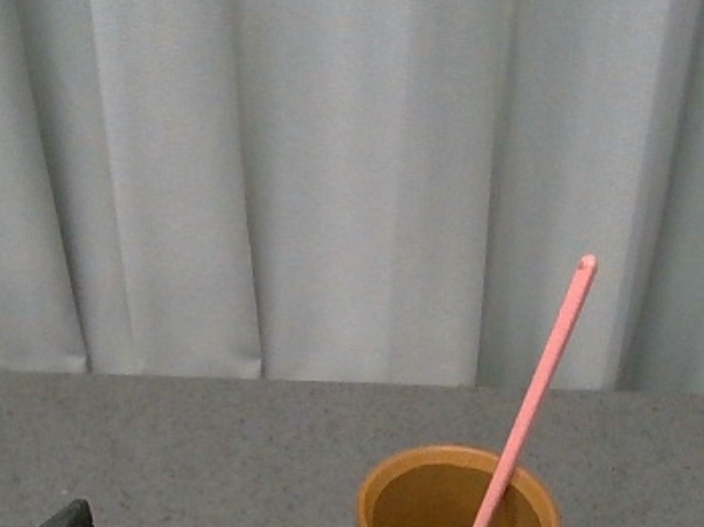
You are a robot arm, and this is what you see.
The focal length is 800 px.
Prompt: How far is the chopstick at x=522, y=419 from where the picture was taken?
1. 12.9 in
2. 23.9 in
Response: 1.

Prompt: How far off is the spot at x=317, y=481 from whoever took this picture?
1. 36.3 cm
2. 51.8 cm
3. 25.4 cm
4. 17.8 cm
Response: 2.

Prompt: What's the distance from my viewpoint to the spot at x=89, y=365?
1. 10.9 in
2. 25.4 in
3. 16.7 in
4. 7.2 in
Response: 2.

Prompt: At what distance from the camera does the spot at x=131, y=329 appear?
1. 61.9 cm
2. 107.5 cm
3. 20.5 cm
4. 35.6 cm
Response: 1.

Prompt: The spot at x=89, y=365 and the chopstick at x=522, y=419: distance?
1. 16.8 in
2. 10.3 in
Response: 1.

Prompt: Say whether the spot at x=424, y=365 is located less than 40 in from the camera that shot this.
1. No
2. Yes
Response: 2.

